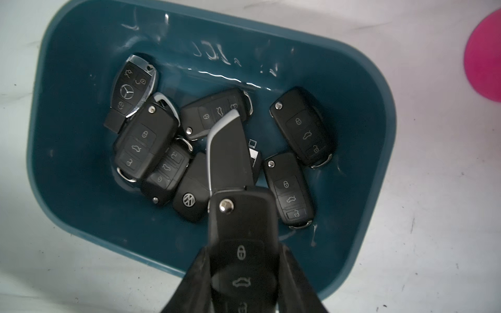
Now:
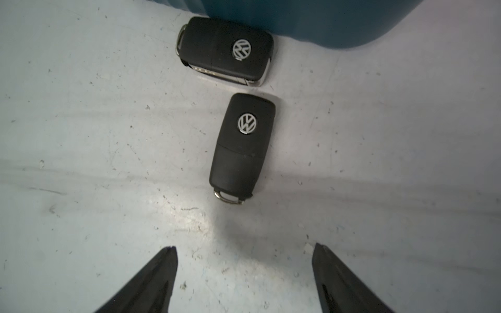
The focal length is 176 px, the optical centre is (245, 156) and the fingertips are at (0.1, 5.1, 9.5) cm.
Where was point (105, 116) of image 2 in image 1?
[119, 269]
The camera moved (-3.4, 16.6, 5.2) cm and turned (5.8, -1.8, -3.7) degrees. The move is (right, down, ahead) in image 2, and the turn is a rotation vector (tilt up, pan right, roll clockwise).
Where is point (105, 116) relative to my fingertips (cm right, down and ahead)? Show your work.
Same point in image 1: (119, 269)
Lens distortion: small, but non-square pixels can throw off triangulation
Depth ≈ 14.6 cm
Right of the camera ≈ -11.6 cm
Down from the camera ≈ -3.1 cm
Offset = (right, down, depth) - fingertips = (-11.6, -3.1, 14.6) - (0.1, 5.1, 9.5) = (-11.7, -8.2, 5.1) cm
Would the fingertips close on that exact spot? no
